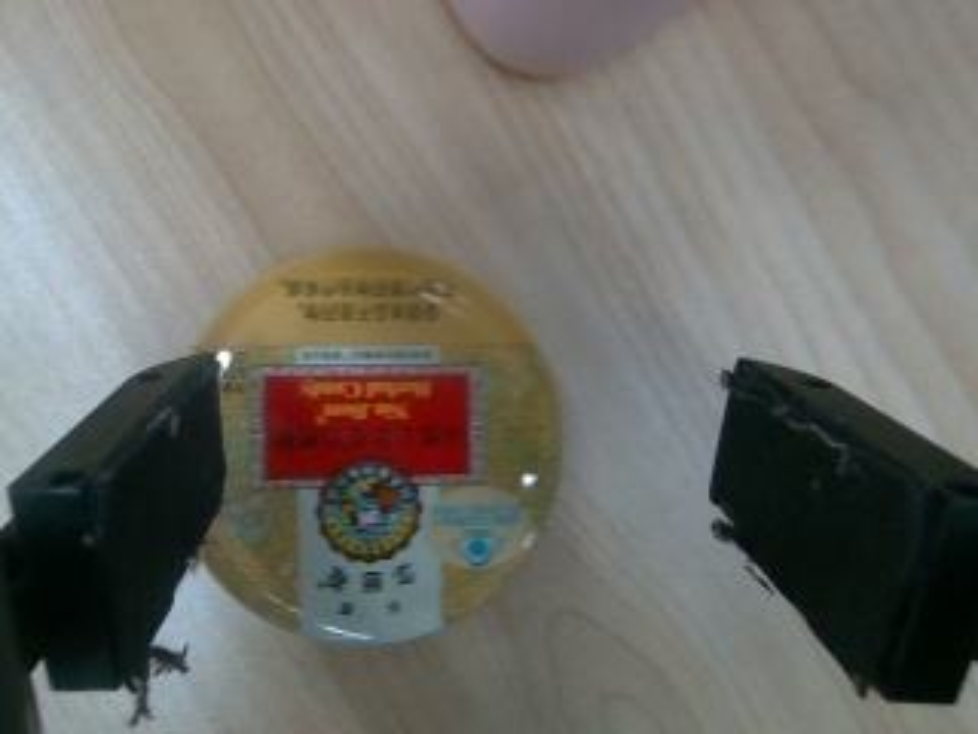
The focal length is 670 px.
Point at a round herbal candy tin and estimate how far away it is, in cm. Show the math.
Location: (392, 426)
Opposite edges: (375, 251), (386, 639)
Apparent size = √((386 − 375)² + (639 − 251)²) = 388 px
Physical size ≈ 6.8 cm
Depth = focal length × physical size / apparent size = 670 × 6.8 / 388 = 11.7 cm
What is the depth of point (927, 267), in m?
0.157
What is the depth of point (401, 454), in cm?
11.7
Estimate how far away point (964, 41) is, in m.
0.159
